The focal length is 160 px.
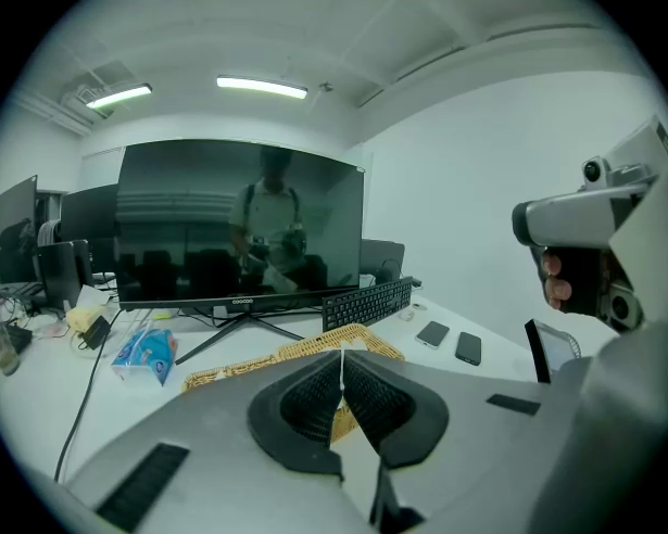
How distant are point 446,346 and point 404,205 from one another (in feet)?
5.296

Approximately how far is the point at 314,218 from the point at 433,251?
136.8cm

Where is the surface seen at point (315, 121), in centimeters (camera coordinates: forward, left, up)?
(233.3, 33.6, 258.1)

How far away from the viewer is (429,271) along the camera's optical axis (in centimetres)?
139.9

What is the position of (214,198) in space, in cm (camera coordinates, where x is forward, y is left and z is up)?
(28.1, 24.5, 14.3)

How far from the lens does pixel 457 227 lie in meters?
1.150

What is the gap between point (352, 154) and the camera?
2.321m

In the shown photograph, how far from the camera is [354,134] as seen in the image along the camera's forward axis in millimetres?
2653

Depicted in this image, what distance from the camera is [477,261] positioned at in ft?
3.330

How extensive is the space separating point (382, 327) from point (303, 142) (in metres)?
3.065

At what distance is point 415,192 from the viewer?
151.4cm

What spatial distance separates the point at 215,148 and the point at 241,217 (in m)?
0.168

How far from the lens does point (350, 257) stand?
44.7 cm

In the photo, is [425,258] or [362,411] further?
[425,258]

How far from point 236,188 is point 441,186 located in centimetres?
163.3

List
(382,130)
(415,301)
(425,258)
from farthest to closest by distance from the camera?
(382,130), (425,258), (415,301)

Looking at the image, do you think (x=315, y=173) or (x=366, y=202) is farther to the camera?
(x=366, y=202)

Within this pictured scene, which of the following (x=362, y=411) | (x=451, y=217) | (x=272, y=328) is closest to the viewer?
(x=362, y=411)

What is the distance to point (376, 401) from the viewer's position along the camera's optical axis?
6.9cm

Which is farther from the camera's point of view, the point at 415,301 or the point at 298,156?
the point at 415,301

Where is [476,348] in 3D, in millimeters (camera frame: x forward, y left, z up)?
(348, -407, -234)

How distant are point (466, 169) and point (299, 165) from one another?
1488mm

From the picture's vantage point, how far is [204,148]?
0.820 ft
